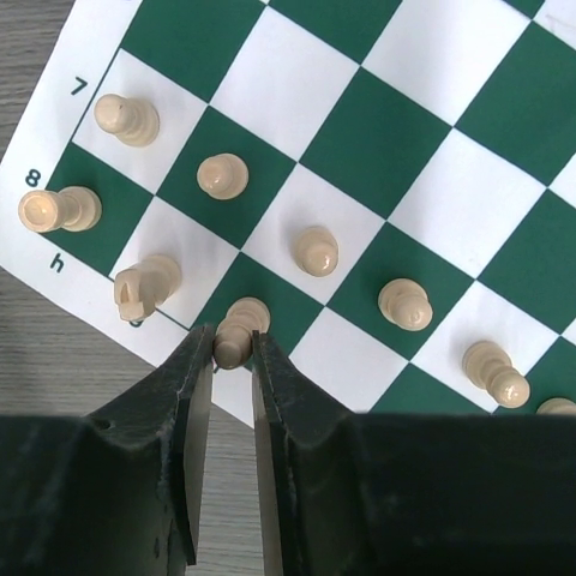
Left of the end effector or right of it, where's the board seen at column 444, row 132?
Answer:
right
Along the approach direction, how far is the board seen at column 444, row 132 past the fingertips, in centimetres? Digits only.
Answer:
5.6
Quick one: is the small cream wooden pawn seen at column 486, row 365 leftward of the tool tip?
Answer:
No.
